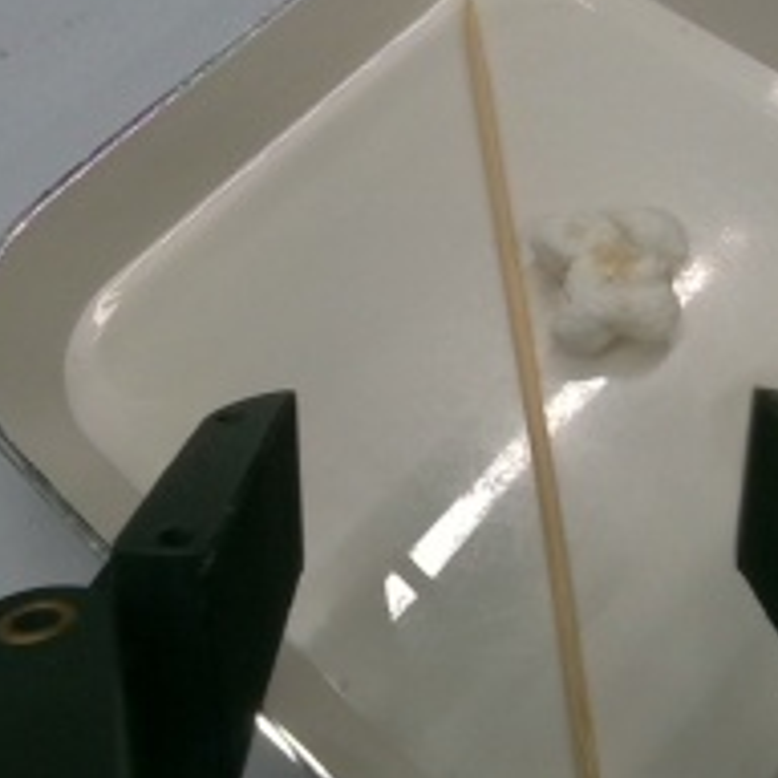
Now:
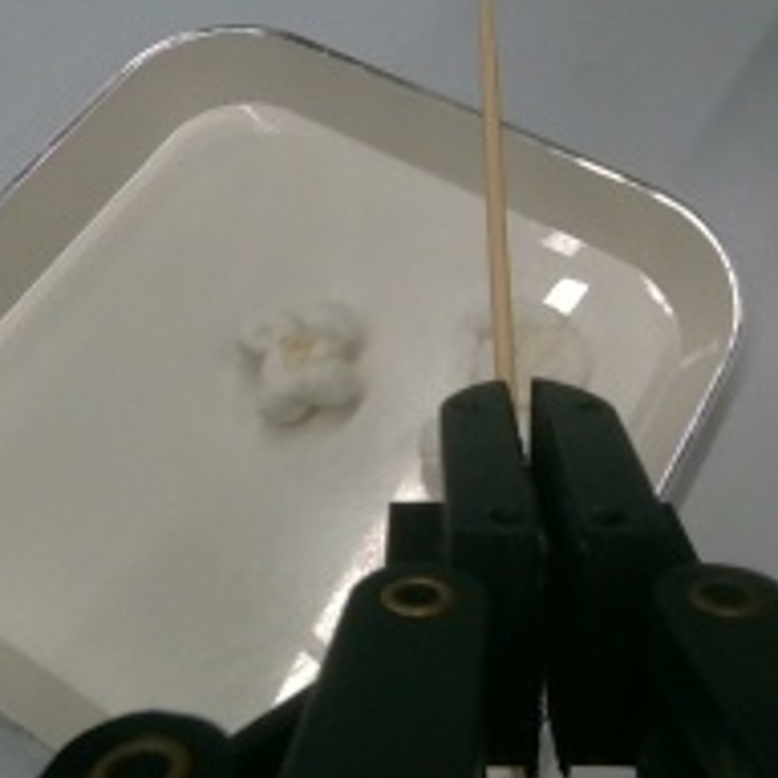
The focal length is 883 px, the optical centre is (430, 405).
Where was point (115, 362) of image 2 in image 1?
[372, 242]
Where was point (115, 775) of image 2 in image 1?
on the gripper
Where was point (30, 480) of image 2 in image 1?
[256, 367]
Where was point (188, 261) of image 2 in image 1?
[472, 134]
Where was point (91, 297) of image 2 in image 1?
[350, 160]
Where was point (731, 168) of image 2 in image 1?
out of view
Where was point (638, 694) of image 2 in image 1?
on the gripper
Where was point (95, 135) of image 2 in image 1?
out of view
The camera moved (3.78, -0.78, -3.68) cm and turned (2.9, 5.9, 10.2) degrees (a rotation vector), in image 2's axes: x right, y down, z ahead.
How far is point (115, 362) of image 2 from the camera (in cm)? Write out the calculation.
Match in image 1: (372, 242)
Lens distortion: small
Corrected for the turn = (372, 242) rotated by (-2.9, -5.9, -10.2) degrees = (257, 307)
Disparity in x = 257 − 115 = 142 px
Pixels from centre = 257 − 430 = -173 px
Depth = (focal length × move right − pixels from centre × move ahead) / disparity = (883 × 3.78 − (-173) × (-3.68)) / 142 = (3337.74 − 636.64) / 142 = 2701.1 / 142 = 19.0 cm
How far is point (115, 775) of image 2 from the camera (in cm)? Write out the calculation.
Match in image 1: it moves with the camera, so can't triangulate
Depth ≈ 5.8 cm
